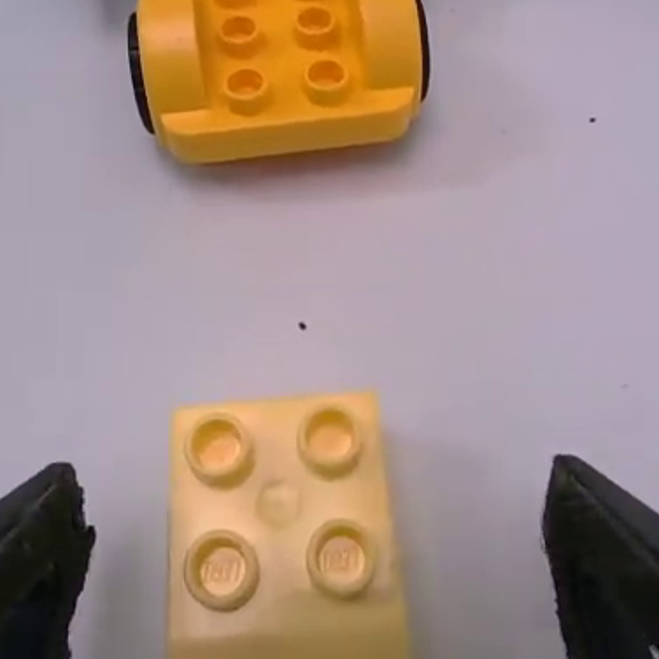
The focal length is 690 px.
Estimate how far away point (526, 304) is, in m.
0.136
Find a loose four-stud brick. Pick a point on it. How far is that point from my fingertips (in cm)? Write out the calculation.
Where the fingertips would meet: at (315, 498), depth ≈ 9.5 cm
Loose four-stud brick: at (284, 521), depth ≈ 9.5 cm
Forward = object depth − fingertip depth = 9.5 − 9.5 = 0.0 cm
Right of the fingertips ≈ -0.4 cm
Down from the fingertips ≈ 0.3 cm
Straight-line distance = √(forward² + right² + down²) = √(0.0² + (-0.4)² + 0.3²) = 0.5 cm
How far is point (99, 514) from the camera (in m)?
0.117
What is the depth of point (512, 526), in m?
0.114
